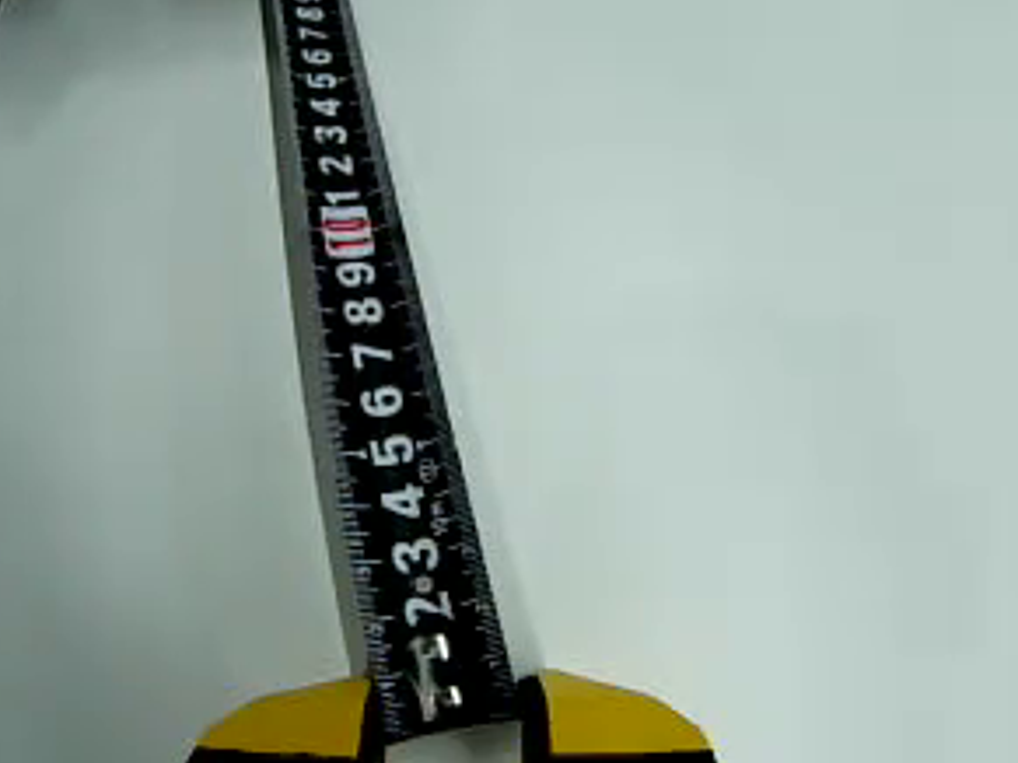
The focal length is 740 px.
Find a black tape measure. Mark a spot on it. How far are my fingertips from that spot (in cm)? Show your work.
Where the fingertips would meet: pixel (477, 646), depth ~ 12.5 cm
Black tape measure: pixel (397, 505), depth ~ 12.8 cm
Forward = object depth - fingertip depth = 12.8 - 12.5 = 0.3 cm
Right of the fingertips ~ -1.4 cm
Down from the fingertips ~ -2.7 cm
Total distance = sqrt(forward**2 + right**2 + down**2) = sqrt(0.3**2 + (-1.4)**2 + (-2.7)**2) = 3.1 cm
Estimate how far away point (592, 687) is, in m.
0.097
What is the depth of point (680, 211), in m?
0.171
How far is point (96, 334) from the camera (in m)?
0.158
